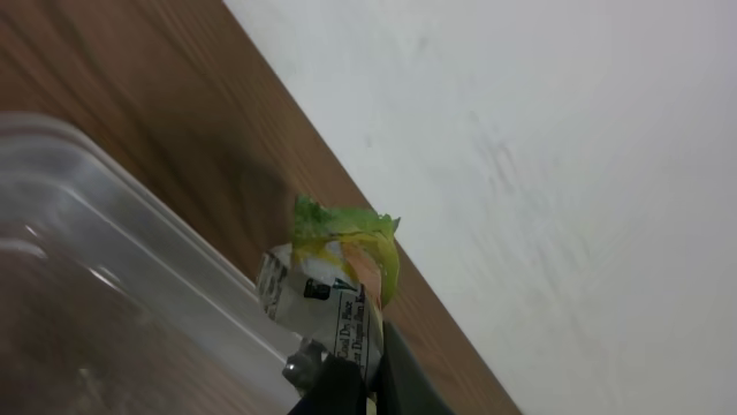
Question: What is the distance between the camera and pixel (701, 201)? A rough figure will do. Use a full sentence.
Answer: Pixel (701, 201) lies at roughly 0.28 m from the camera.

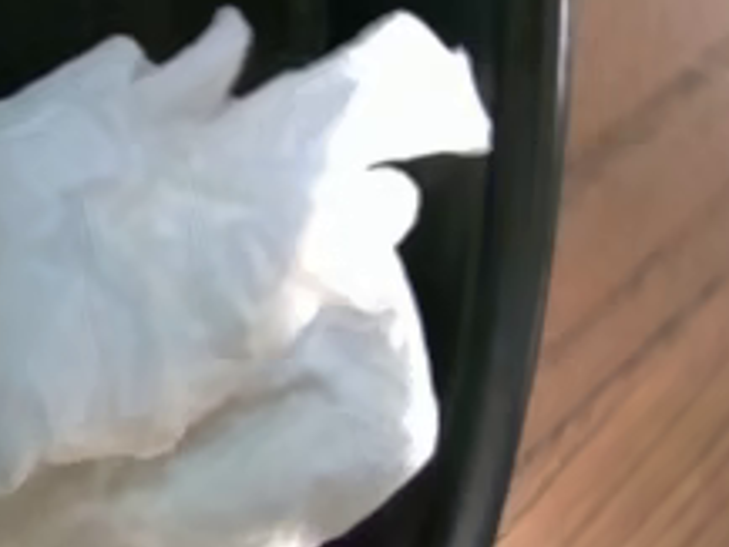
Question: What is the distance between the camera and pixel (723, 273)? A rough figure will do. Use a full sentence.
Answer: Pixel (723, 273) lies at roughly 0.16 m from the camera.

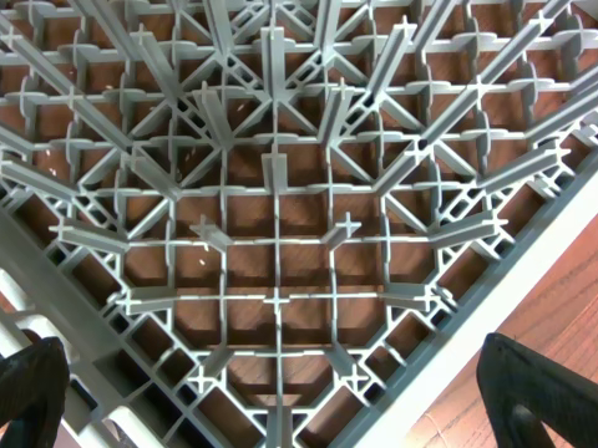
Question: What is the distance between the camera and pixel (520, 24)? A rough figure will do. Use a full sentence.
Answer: Pixel (520, 24) lies at roughly 0.31 m from the camera.

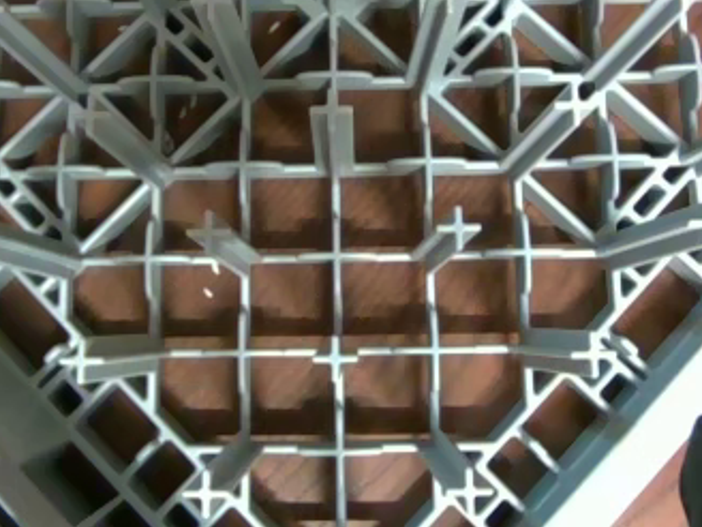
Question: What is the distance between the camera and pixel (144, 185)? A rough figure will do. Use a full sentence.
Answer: Pixel (144, 185) lies at roughly 0.28 m from the camera.

